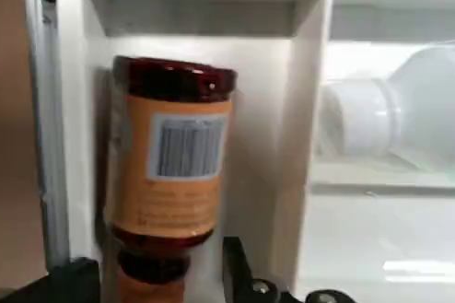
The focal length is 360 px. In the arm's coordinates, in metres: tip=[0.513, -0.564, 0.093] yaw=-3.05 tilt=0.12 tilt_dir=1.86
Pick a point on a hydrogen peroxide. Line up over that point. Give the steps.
Hydrogen peroxide: at (425, 109)
Where the gripper would land: (162, 252)
Offset right in the picture ≈ 0.089 m
Offset up in the picture ≈ 0.066 m
Picture right, in the arm's axes = (cos(yaw), sin(yaw)) = (cos(-3.05), sin(-3.05)) = (-0.996, -0.091)
Picture up, in the arm's axes = (-sin(yaw), cos(yaw)) = (0.091, -0.996)
Move = offset right × picture right + offset up × picture up = 0.089 × (-0.996, -0.091) + 0.066 × (0.091, -0.996) = (-0.083, -0.074) m
New position = tip + move = (0.513, -0.564) + (-0.083, -0.074) = (0.430, -0.638) m
Distance to move = √((-0.083)² + (-0.074)²) = 0.111 m
Lined up before moving (within 0.02 m)? 0.111 ≥ 0.02, so no
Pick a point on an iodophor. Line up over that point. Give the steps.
Iodophor: at (170, 159)
Where the gripper would land: (162, 252)
Offset right in the picture ≈ 0.005 m
Offset up in the picture ≈ 0.051 m
Picture right, in the arm's axes = (cos(yaw), sin(yaw)) = (cos(-3.05), sin(-3.05)) = (-0.996, -0.091)
Picture up, in the arm's axes = (-sin(yaw), cos(yaw)) = (0.091, -0.996)
Move = offset right × picture right + offset up × picture up = 0.005 × (-0.996, -0.091) + 0.051 × (0.091, -0.996) = (0.000, -0.051) m
New position = tip + move = (0.513, -0.564) + (0.000, -0.051) = (0.513, -0.615) m
Distance to move = √(0.000² + (-0.051)²) = 0.051 m
Lined up before moving (within 0.02 m)? 0.051 ≥ 0.02, so no
